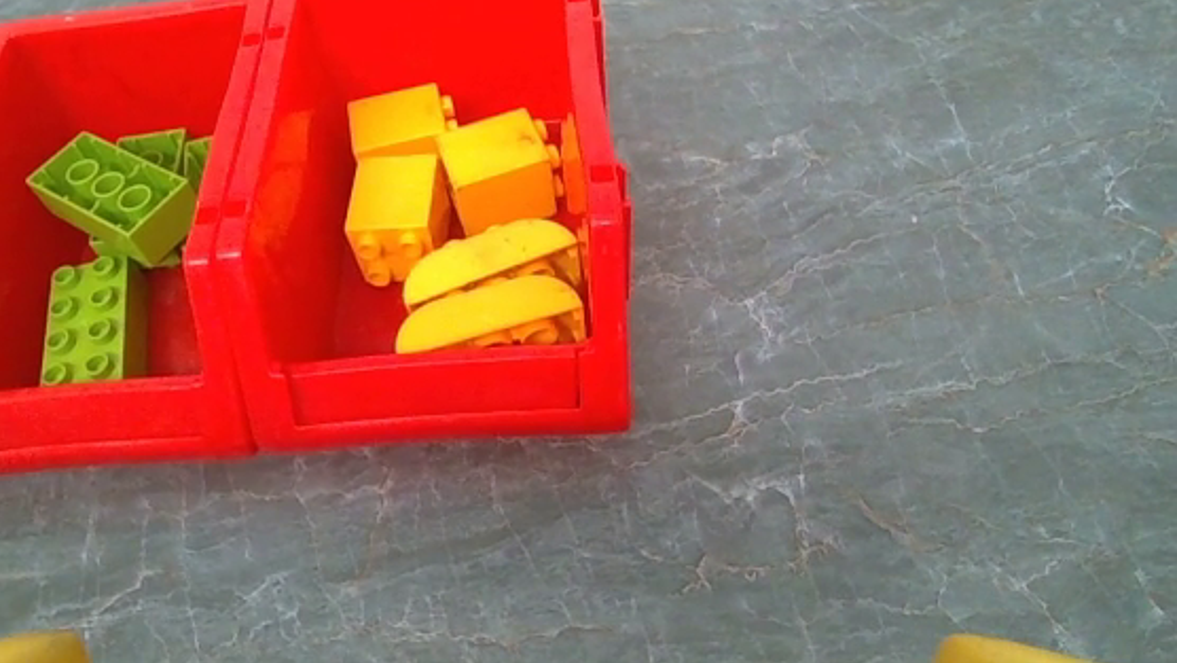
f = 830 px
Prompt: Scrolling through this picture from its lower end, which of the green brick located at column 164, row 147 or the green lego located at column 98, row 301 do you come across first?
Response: the green lego

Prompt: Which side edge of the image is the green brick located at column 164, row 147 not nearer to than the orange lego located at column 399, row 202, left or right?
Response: right

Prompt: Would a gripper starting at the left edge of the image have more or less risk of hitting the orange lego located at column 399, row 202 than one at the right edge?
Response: more

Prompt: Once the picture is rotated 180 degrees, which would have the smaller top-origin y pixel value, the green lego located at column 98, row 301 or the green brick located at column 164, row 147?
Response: the green lego

